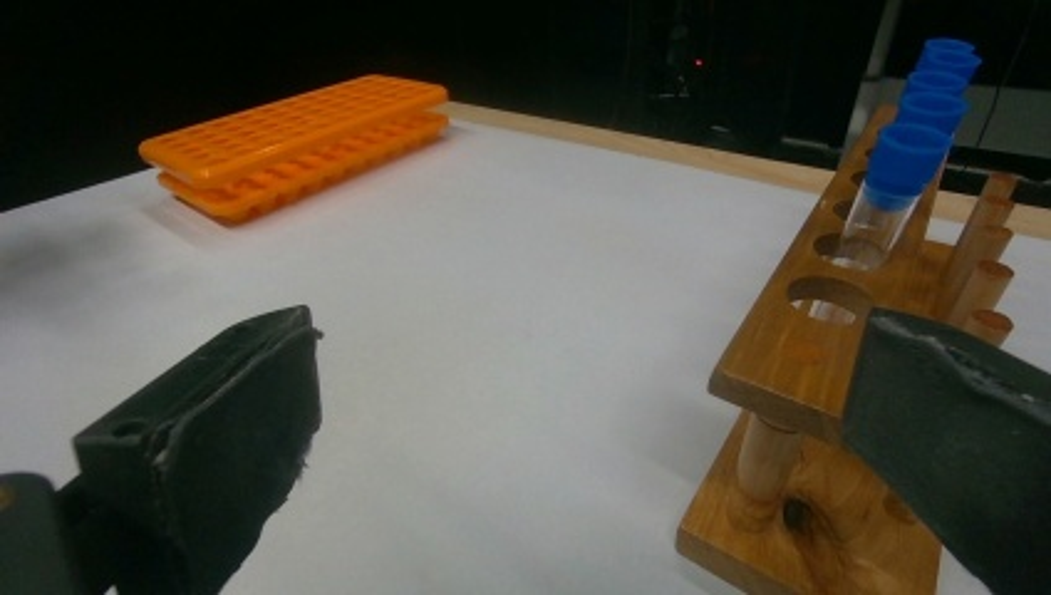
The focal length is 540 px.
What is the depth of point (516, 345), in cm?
27.4
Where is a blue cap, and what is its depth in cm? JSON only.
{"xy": [910, 152], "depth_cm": 13.4}
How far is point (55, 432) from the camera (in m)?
0.25
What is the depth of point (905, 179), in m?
0.14
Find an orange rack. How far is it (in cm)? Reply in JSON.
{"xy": [254, 159], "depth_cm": 39.9}
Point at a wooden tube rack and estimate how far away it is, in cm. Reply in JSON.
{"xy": [834, 539], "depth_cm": 16.5}
